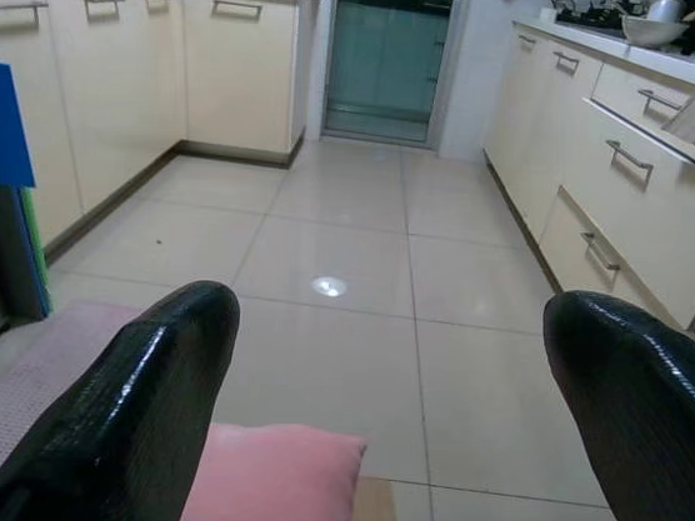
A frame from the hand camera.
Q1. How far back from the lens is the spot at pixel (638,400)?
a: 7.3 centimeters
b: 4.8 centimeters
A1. a

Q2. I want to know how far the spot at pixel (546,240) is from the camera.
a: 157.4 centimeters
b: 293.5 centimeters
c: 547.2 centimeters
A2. a

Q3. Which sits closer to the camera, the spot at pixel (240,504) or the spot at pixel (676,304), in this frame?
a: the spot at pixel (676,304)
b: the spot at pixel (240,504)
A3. b

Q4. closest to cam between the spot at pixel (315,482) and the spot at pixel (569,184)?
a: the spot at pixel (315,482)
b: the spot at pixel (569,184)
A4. a

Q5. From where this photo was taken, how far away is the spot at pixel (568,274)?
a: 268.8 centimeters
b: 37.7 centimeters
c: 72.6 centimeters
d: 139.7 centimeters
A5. d

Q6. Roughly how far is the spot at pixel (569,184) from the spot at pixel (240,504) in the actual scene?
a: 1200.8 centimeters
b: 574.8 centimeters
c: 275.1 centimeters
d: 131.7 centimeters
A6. d

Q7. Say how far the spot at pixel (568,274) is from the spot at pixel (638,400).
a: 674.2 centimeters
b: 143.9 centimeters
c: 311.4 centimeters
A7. b

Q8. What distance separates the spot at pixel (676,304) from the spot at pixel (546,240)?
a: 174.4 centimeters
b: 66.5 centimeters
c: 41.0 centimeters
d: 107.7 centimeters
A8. b

